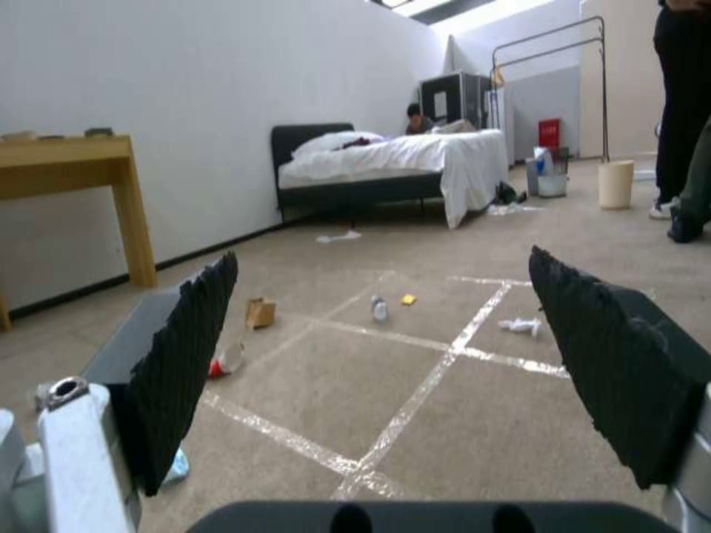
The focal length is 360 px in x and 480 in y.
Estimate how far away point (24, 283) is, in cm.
229.6
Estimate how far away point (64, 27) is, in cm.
243.3
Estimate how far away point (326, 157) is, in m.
3.497
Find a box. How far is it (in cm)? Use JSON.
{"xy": [259, 312], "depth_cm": 157.2}
